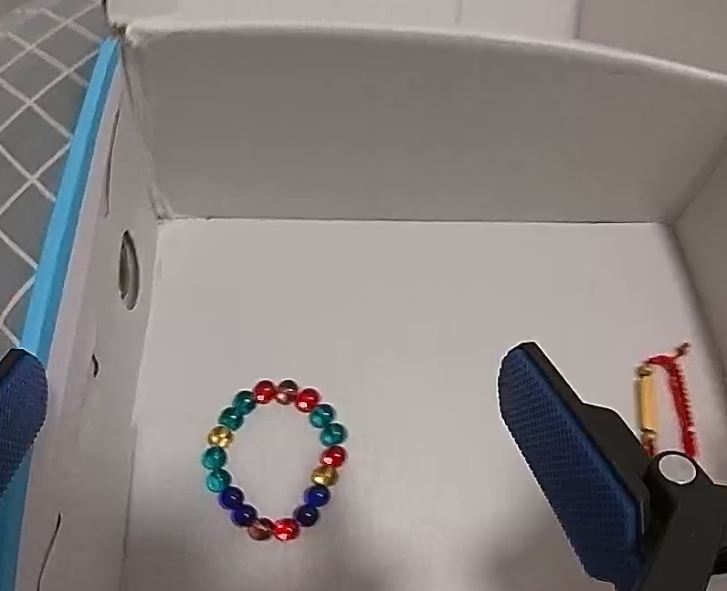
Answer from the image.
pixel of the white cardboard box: <413, 113>
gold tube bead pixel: <647, 406>
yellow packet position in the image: no yellow packet visible
